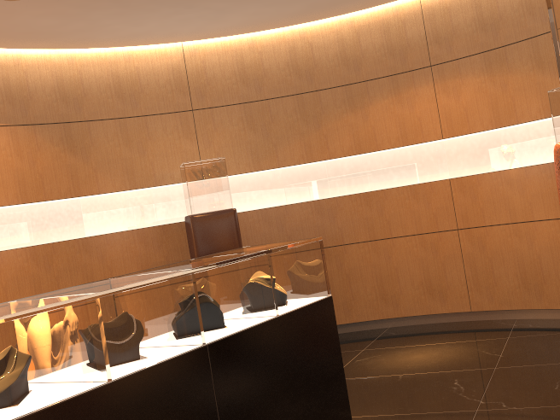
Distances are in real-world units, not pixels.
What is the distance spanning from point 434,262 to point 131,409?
16.3 feet

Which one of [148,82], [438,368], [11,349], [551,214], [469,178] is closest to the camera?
[11,349]

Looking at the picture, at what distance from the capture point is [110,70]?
7799mm

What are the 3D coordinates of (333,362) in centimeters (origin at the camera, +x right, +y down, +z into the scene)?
(33, 93, 466)

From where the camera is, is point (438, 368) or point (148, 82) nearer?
point (438, 368)

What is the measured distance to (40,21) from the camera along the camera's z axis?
6.43 metres

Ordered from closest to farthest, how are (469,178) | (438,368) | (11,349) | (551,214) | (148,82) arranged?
1. (11,349)
2. (438,368)
3. (551,214)
4. (469,178)
5. (148,82)

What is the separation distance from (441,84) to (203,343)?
4659mm

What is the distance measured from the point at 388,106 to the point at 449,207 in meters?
1.21

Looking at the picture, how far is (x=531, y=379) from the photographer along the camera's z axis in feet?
17.0

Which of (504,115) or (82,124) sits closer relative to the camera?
(504,115)

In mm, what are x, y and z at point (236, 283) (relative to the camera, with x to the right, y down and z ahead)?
(-223, 384, 3975)

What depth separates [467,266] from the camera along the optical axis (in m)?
7.51

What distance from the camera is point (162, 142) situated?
26.1ft

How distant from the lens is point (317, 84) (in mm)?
8013

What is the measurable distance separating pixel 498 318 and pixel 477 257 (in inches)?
25.1

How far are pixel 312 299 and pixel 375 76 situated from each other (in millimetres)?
3855

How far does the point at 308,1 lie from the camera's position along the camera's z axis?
7059 mm

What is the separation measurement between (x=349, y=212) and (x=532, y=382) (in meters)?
3.25

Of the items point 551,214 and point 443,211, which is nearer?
point 551,214

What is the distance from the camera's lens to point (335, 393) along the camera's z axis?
4.64 metres

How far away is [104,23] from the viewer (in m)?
6.78

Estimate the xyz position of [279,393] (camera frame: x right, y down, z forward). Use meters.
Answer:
(0.00, 0.99, 4.16)
